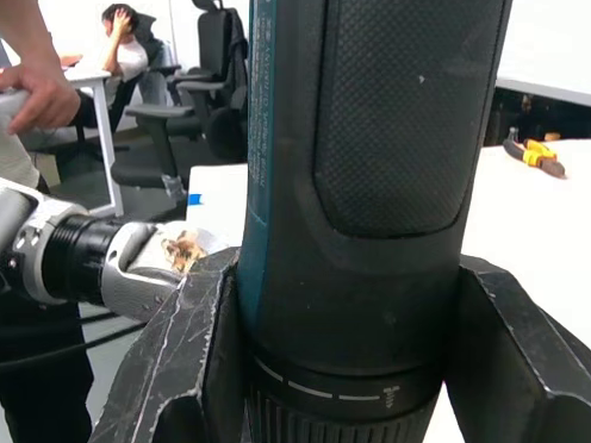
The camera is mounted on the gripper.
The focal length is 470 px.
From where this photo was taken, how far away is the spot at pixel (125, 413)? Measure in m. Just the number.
0.058
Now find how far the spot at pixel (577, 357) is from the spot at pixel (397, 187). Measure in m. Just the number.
0.033
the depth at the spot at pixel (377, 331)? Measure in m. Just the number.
0.071
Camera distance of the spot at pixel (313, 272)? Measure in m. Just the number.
0.068
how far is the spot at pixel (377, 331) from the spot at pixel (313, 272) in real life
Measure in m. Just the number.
0.014
